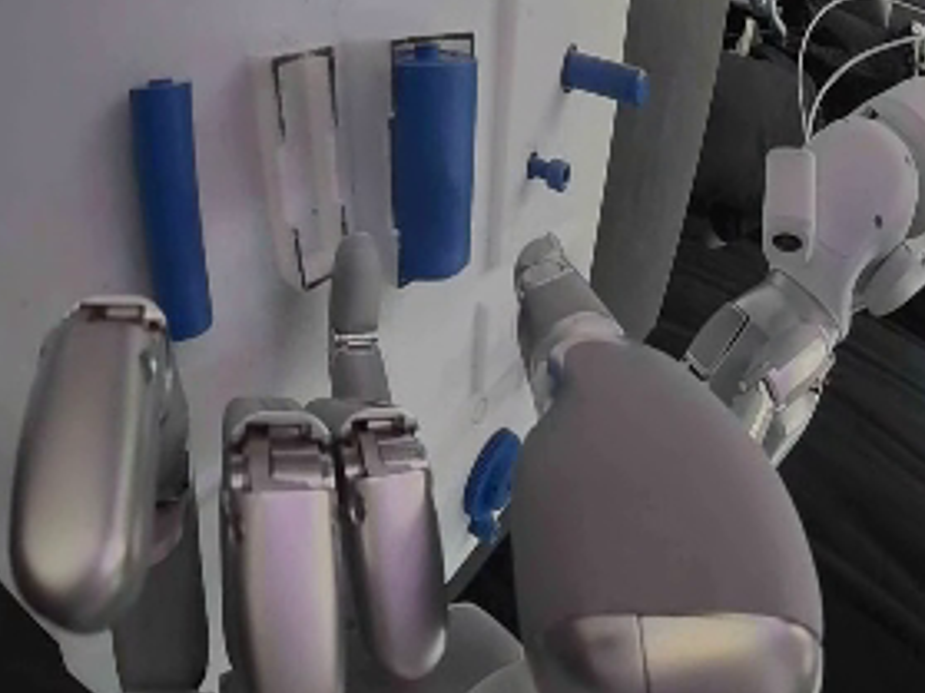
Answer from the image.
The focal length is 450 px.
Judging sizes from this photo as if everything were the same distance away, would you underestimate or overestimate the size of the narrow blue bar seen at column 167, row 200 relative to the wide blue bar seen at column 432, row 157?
overestimate
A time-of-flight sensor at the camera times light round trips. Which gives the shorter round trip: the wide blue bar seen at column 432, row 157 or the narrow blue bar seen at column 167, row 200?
the narrow blue bar
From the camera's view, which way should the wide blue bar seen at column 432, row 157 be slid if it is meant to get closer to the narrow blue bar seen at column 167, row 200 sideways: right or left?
left
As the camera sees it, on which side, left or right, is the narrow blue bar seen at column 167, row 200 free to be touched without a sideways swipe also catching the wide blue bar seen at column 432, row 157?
left
